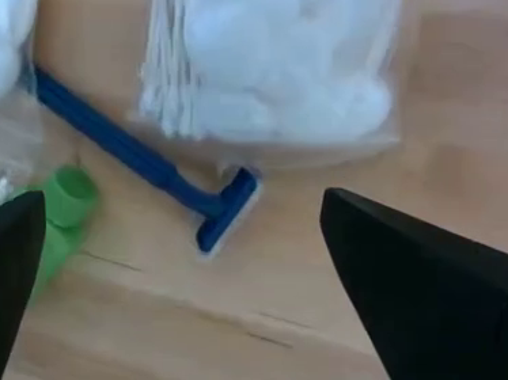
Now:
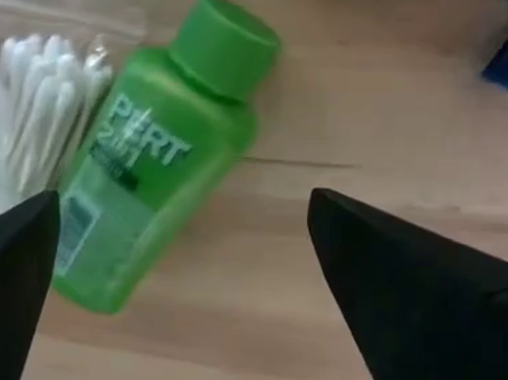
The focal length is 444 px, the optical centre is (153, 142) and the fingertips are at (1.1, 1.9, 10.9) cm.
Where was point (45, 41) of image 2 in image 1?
out of view
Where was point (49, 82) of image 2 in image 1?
out of view
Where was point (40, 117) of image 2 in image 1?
out of view
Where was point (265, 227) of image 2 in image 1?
[93, 296]
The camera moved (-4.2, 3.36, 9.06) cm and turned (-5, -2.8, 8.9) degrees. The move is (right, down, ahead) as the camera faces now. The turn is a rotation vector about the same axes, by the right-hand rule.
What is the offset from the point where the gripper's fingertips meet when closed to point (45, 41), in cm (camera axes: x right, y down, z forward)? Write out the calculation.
In image 1: out of view, so can't triangulate
Estimated depth ≈ 12.3 cm
Right of the camera = (x − centre x) × depth ÷ focal length = (45 − 153) × 12.3 ÷ 444 = -3.0 cm
Down from the camera = (y − centre y) × depth ÷ focal length = (41 − 142) × 12.3 ÷ 444 = -2.8 cm
From the fingertips = (right, down, depth) − fingertips = (-3.0, -2.8, 12.3) − (1.1, 1.9, 10.9) = (-4.1, -4.7, 1.4) cm
Would closing now pinch that exact spot? no
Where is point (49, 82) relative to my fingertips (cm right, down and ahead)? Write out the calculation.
In image 1: out of view, so can't triangulate
Estimated depth ≈ 12.0 cm
Right of the camera = (x − centre x) × depth ÷ focal length = (49 − 153) × 12.0 ÷ 444 = -2.8 cm
Down from the camera = (y − centre y) × depth ÷ focal length = (82 − 142) × 12.0 ÷ 444 = -1.6 cm
From the fingertips = (right, down, depth) − fingertips = (-2.8, -1.6, 12.0) − (1.1, 1.9, 10.9) = (-3.9, -3.5, 1.1) cm
Would closing now pinch that exact spot? no
